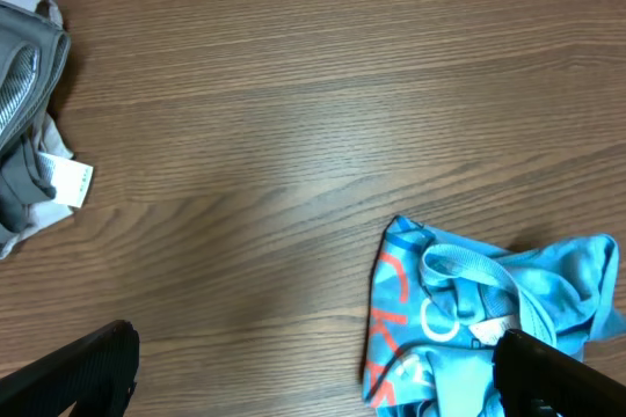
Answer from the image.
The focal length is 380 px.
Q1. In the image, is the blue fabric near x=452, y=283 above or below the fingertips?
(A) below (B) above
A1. (B)

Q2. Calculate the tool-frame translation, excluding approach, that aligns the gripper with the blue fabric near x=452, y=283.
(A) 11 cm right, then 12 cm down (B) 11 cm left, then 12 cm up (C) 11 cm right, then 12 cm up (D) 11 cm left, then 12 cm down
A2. (A)

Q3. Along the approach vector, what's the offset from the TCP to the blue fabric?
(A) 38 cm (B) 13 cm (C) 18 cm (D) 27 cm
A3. (C)

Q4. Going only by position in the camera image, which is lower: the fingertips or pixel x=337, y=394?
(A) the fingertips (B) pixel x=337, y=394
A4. (B)

